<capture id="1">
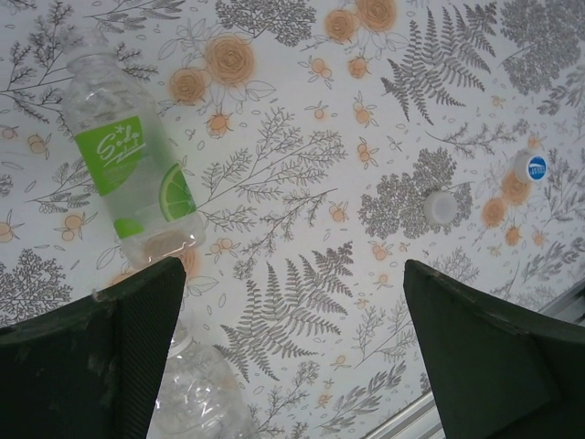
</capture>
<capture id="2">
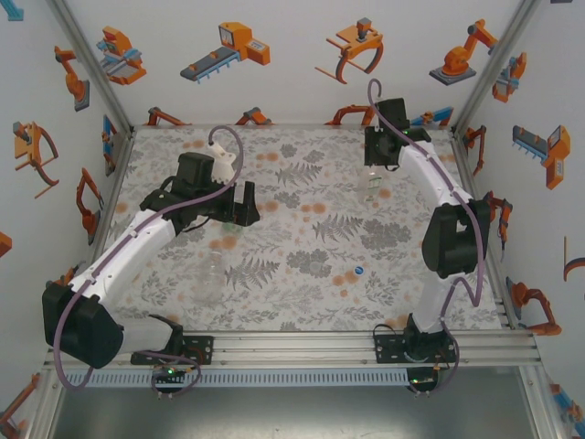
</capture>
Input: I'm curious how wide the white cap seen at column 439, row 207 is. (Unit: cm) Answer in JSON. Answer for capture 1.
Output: {"estimate_cm": 3.4}
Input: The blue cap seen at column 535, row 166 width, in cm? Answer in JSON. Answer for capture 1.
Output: {"estimate_cm": 3.5}
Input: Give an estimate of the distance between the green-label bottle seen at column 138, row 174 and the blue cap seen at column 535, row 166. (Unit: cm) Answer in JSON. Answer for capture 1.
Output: {"estimate_cm": 38.8}
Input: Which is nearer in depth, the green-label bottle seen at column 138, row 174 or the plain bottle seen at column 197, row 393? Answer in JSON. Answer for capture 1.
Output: {"estimate": "green-label bottle"}
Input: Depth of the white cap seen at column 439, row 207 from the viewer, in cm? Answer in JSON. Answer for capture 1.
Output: {"estimate_cm": 35.0}
